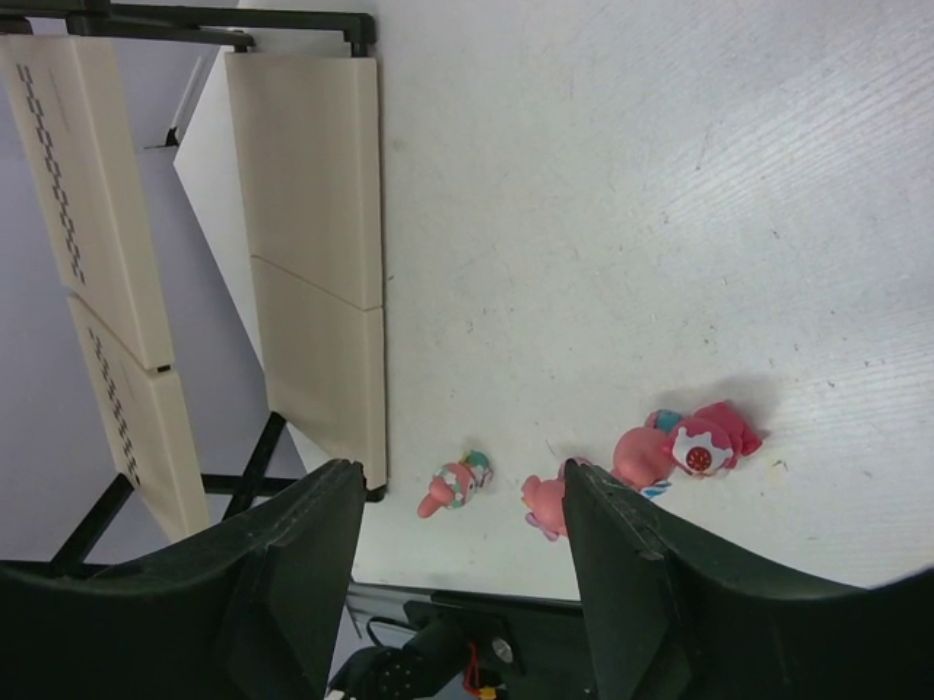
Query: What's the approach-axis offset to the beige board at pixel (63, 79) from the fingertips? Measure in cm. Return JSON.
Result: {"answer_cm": 29.8}
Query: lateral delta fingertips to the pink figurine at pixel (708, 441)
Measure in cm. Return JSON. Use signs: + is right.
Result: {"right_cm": 14.0}
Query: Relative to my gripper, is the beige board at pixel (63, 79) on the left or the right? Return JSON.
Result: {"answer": "left"}
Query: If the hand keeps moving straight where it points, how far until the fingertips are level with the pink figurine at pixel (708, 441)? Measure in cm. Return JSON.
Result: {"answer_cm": 8.5}
